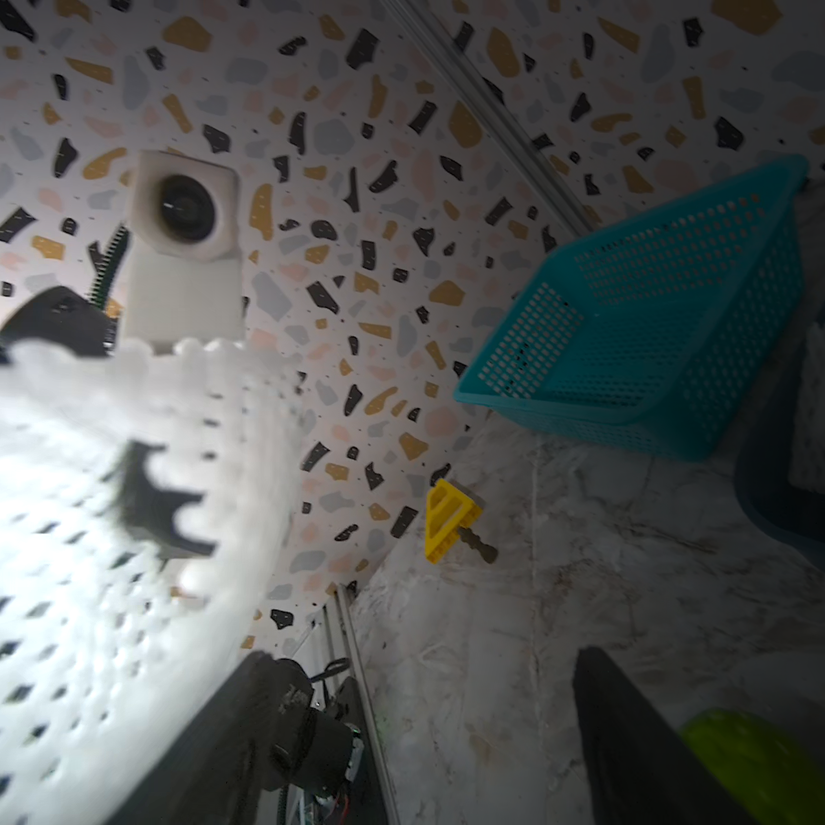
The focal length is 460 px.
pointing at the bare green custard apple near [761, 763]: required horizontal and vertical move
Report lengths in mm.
right 148 and down 134
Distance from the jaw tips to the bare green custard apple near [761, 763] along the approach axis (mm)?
56
